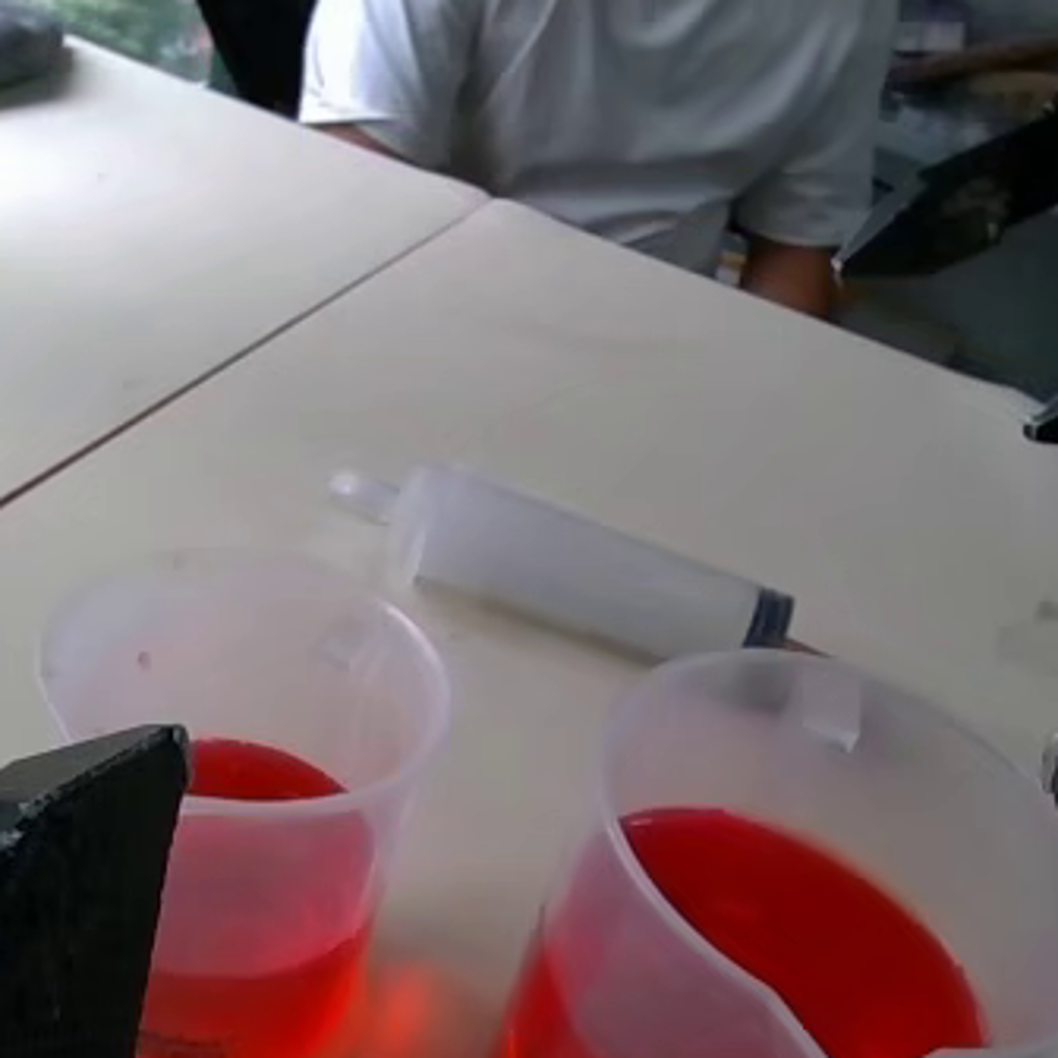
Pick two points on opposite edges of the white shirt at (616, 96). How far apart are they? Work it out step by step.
Real span ≈ 48.1 cm
Edges: (303, 96), (876, 96)
Span in pixels = 876 - 303 = 573 px
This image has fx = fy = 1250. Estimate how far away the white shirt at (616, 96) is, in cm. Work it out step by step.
Depth = focal length · real span / span in pixels = 1250 · 48.1 / 573 = 104.9 cm
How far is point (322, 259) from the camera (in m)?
0.61
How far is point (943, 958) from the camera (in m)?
0.25
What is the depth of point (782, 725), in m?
0.26
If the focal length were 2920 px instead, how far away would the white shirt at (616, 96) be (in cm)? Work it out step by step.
Depth = focal length · real span / span in pixels = 2920 · 48.1 / 573 = 245.1 cm
